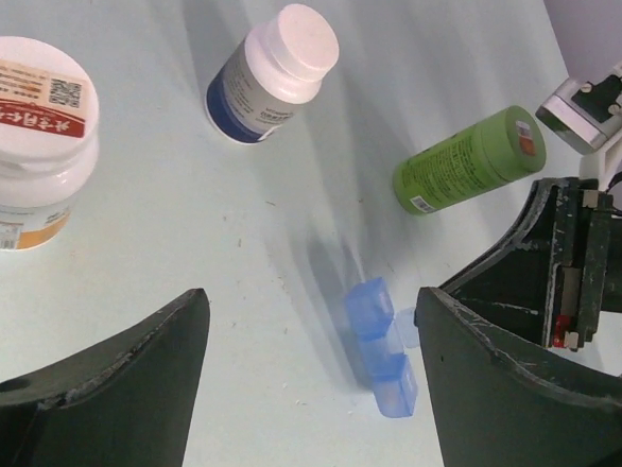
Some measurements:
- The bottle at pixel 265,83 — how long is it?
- The maximum extent of the bottle at pixel 265,83 is roughly 92 millimetres.
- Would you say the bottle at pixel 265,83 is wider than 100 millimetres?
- no
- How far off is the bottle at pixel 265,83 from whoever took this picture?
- The bottle at pixel 265,83 has a depth from the camera of 247 millimetres.
